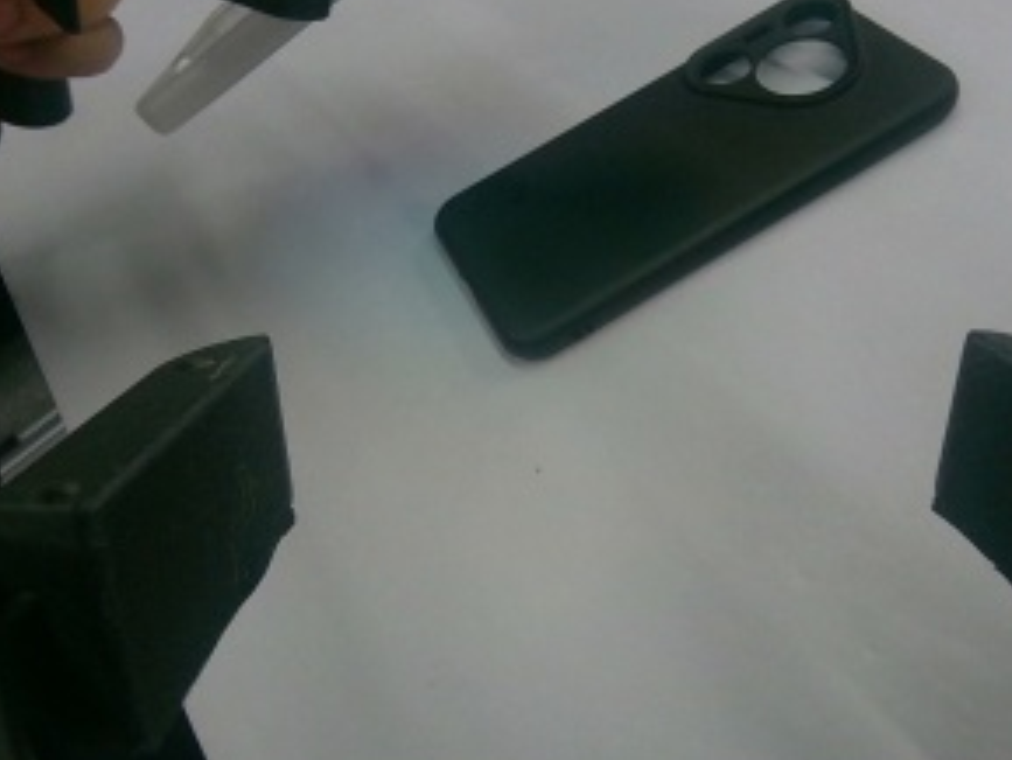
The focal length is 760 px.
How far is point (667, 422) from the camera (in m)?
0.208
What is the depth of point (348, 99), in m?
0.334
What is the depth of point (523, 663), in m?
0.185
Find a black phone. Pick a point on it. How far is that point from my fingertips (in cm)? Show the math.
Where the fingertips would meet: at (619, 429), depth ~ 11.2 cm
Black phone: at (695, 176), depth ~ 23.8 cm
Forward = object depth - fingertip depth = 23.8 - 11.2 = 12.6 cm
Right of the fingertips ~ 3.4 cm
Down from the fingertips ~ -7.1 cm
Straight-line distance = sqrt(forward**2 + right**2 + down**2) = sqrt(12.6**2 + 3.4**2 + (-7.1)**2) = 14.9 cm
